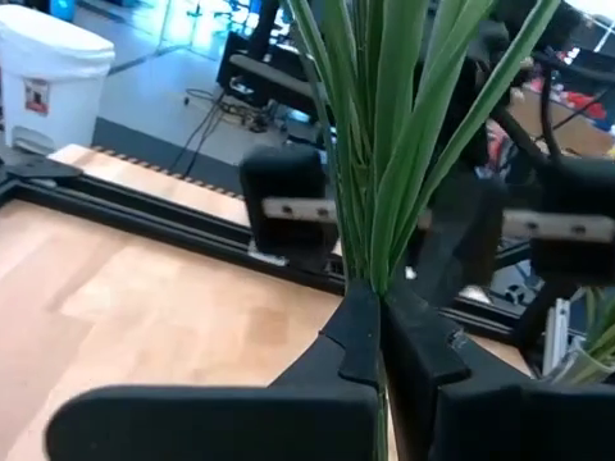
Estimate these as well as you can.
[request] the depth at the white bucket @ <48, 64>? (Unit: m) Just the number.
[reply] 1.83
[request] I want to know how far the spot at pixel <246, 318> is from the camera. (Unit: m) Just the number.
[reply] 0.47
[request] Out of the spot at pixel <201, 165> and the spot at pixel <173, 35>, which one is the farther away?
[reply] spot at pixel <173, 35>
